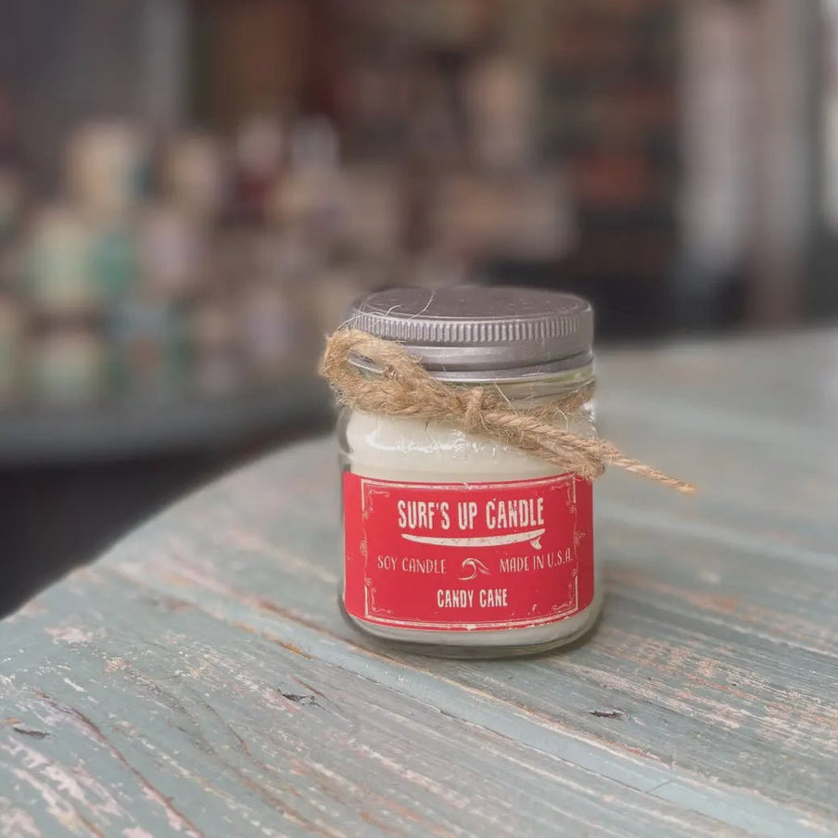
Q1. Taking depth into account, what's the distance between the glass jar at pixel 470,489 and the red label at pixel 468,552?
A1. Somewhere around 1.6 cm.

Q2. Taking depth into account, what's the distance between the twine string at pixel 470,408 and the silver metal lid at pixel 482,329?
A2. Somewhere around 2.0 cm.

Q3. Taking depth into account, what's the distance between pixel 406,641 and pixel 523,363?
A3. Somewhere around 7.7 cm.

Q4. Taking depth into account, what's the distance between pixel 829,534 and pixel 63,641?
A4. Somewhere around 23.9 cm.

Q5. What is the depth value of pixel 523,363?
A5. It's roughly 41.4 cm from the lens.

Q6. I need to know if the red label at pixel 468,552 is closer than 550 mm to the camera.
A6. yes

